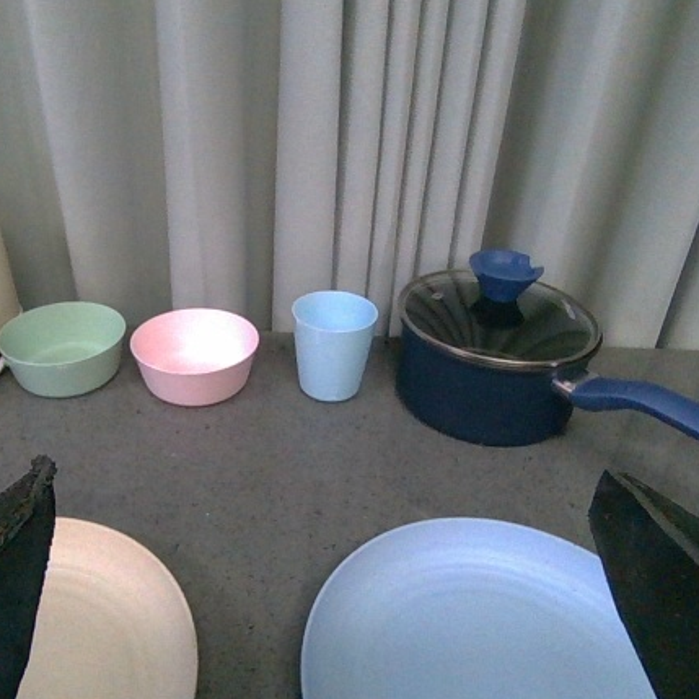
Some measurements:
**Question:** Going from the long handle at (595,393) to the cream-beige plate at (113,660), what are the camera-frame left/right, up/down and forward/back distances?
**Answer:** 32.9 cm left / 13.9 cm down / 11.9 cm back

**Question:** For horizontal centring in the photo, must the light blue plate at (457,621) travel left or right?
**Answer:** left

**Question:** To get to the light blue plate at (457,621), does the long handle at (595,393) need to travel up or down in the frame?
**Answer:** down

